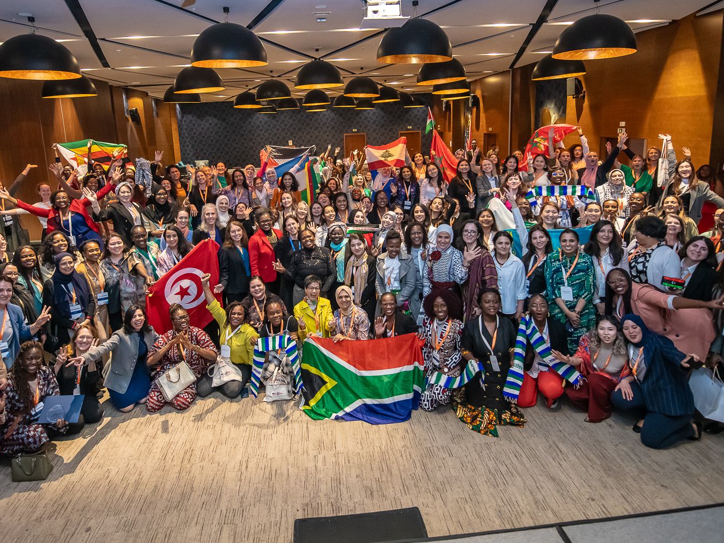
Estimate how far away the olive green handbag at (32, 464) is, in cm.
357.4
